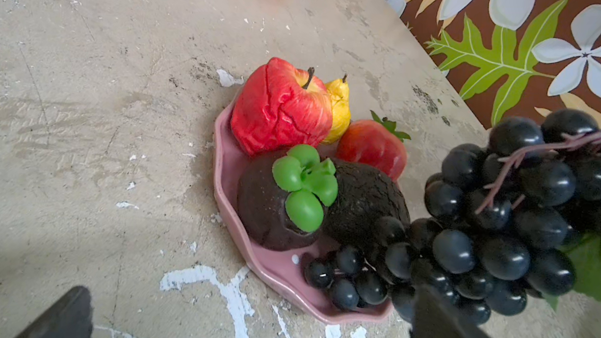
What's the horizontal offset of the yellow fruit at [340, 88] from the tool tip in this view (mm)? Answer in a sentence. The left/right displacement of the yellow fruit at [340, 88] relative to the tool tip is 75 mm right.
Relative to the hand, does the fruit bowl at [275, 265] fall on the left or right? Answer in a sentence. For alignment with the fruit bowl, the direction of travel is right.
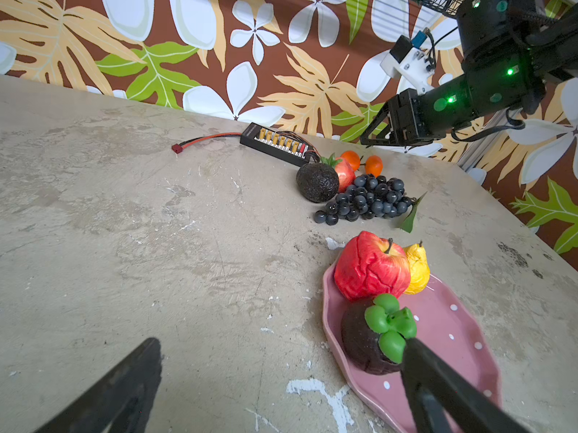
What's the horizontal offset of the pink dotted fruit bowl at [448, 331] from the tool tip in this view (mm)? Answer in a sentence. The left/right displacement of the pink dotted fruit bowl relative to the tool tip is 196 mm right.
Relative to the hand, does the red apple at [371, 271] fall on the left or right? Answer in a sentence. For alignment with the red apple at [371, 271], the direction of travel is right.
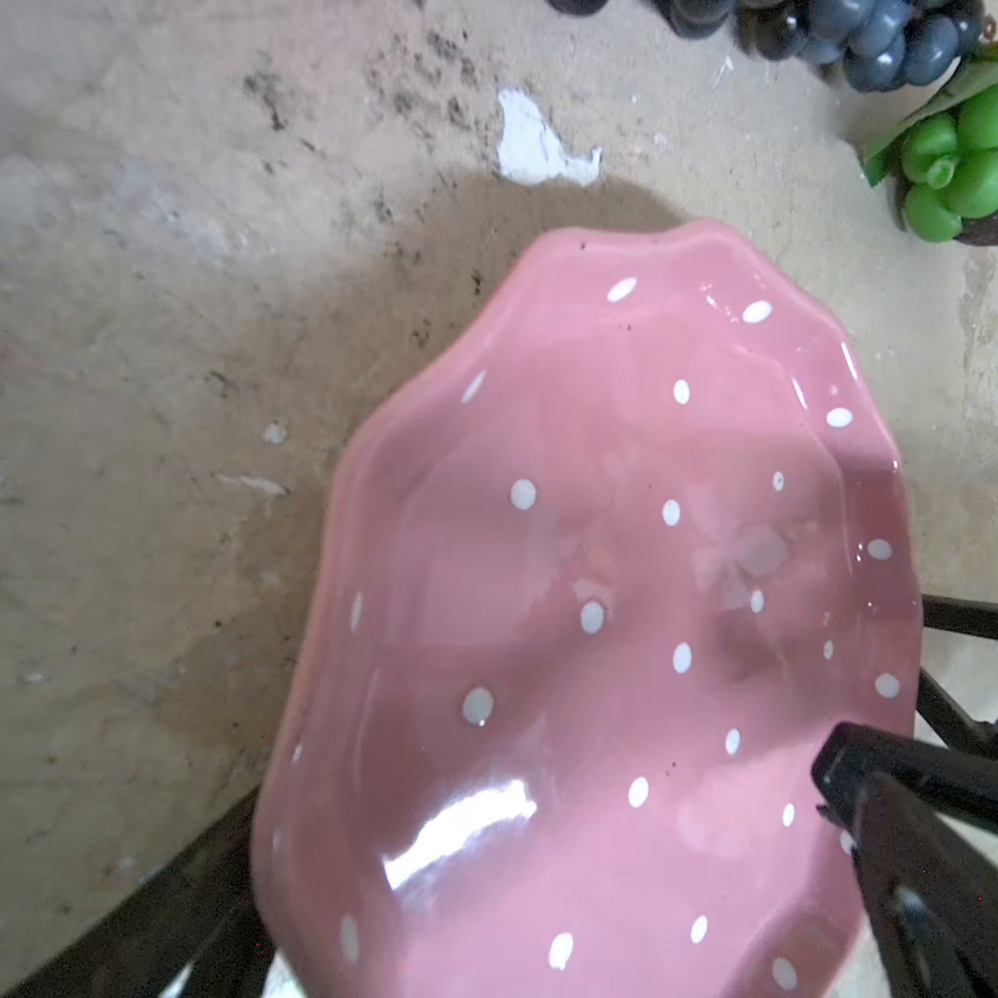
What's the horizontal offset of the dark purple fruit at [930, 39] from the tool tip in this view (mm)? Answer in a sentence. The left/right displacement of the dark purple fruit at [930, 39] relative to the tool tip is 115 mm right.
